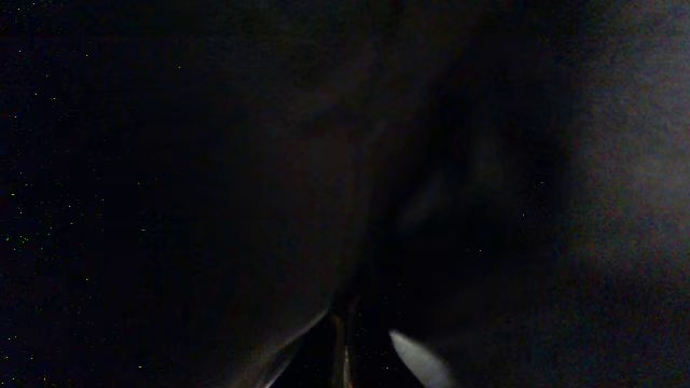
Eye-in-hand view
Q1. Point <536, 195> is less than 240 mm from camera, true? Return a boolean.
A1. True

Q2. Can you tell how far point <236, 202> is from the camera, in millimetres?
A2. Looks like 132 mm.

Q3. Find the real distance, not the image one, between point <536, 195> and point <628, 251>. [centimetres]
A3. My estimate is 3.8 cm.

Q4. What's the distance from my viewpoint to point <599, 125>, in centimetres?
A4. 11.6 cm from the camera.

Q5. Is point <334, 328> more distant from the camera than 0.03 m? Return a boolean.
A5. True

